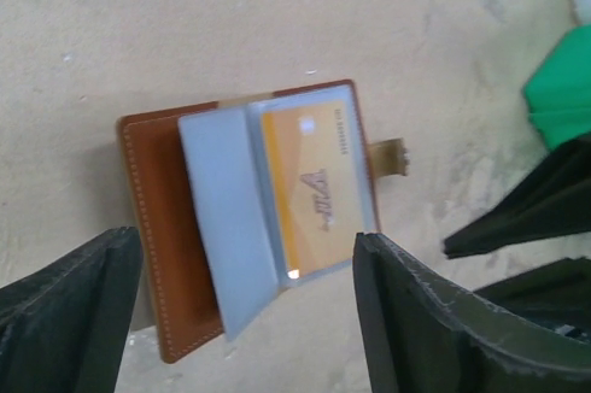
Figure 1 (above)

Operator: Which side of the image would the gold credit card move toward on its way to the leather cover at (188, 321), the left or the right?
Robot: Left.
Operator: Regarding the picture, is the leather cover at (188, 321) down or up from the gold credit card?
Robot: Down.
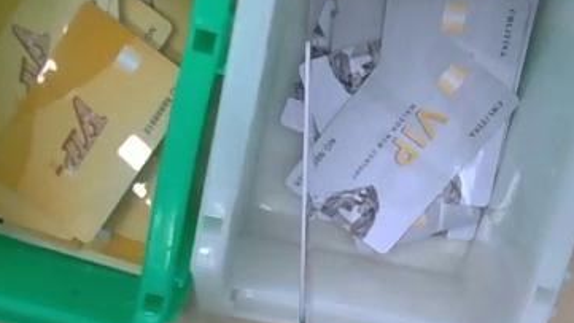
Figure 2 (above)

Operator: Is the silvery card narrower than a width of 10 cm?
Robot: Yes.
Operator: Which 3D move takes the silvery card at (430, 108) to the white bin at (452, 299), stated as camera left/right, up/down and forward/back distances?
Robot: Right by 1.2 cm; down by 7.8 cm; forward by 1.6 cm.
